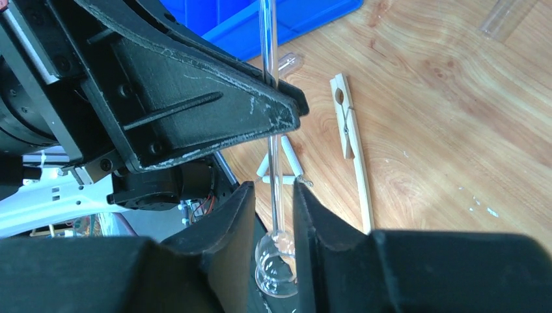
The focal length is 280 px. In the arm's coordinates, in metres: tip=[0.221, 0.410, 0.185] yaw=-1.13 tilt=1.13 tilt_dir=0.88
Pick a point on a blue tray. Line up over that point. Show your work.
Blue tray: at (207, 17)
Going straight down, the gripper lands at: (386, 182)
Error right in the picture: about -0.261 m
Error up in the picture: about 0.262 m
Picture right, in the arm's axes = (cos(yaw), sin(yaw)) = (cos(-1.13), sin(-1.13)) = (0.427, -0.904)
Picture up, in the arm's axes = (-sin(yaw), cos(yaw)) = (0.904, 0.427)
Move = error right * picture right + error up * picture up = -0.261 * (0.427, -0.904) + 0.262 * (0.904, 0.427) = (0.125, 0.348) m
New position = tip + move = (0.221, 0.410) + (0.125, 0.348) = (0.346, 0.758) m
Distance to move = sqrt(0.125^2 + 0.348^2) = 0.370 m
Already lined up (within 0.02 m)? 0.370 >= 0.02, so no
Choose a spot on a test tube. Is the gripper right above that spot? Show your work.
Test tube: at (506, 15)
Going straight down, the gripper lands at: (386, 182)
Error right in the picture: about 0.099 m
Error up in the picture: about 0.127 m
Picture right, in the arm's axes = (cos(yaw), sin(yaw)) = (cos(-1.13), sin(-1.13)) = (0.427, -0.904)
Picture up, in the arm's axes = (-sin(yaw), cos(yaw)) = (0.904, 0.427)
Move = error right * picture right + error up * picture up = 0.099 * (0.427, -0.904) + 0.127 * (0.904, 0.427) = (0.157, -0.035) m
New position = tip + move = (0.221, 0.410) + (0.157, -0.035) = (0.378, 0.375) m
Distance to move = sqrt(0.157^2 + (-0.035)^2) = 0.161 m
Lined up (within 0.02 m)? 0.161 >= 0.02, so no
